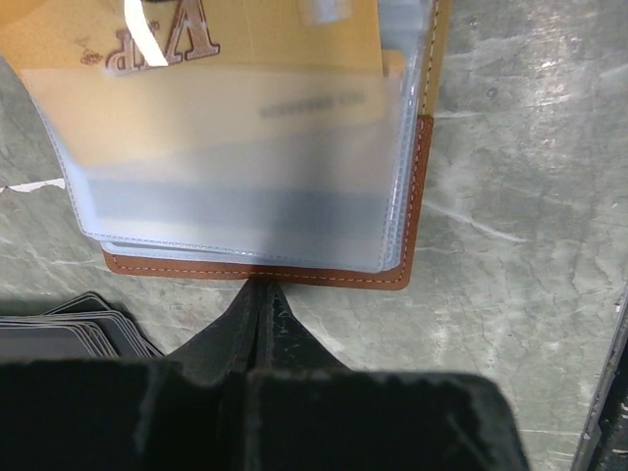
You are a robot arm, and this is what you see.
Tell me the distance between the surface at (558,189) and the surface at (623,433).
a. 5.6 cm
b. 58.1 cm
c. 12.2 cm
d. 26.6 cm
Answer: c
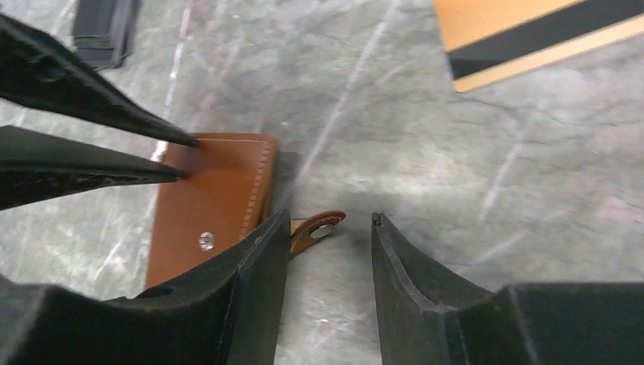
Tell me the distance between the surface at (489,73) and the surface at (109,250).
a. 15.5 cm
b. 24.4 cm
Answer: b
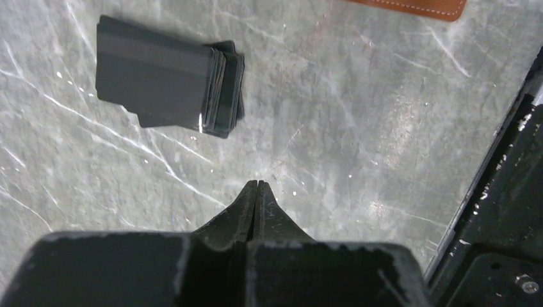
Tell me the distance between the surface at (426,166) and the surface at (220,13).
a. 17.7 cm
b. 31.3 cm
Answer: a
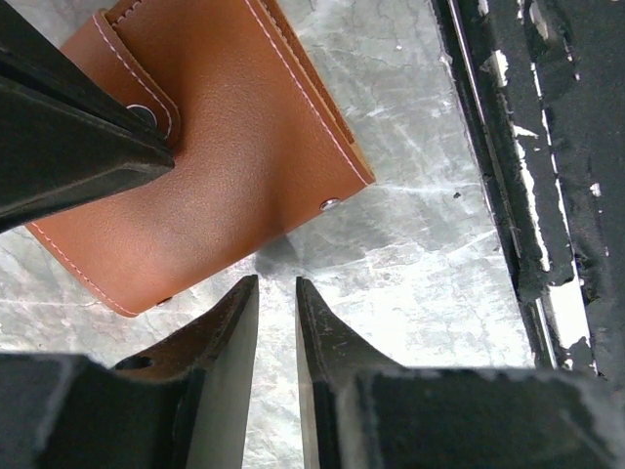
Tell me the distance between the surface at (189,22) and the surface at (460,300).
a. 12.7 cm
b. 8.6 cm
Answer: a
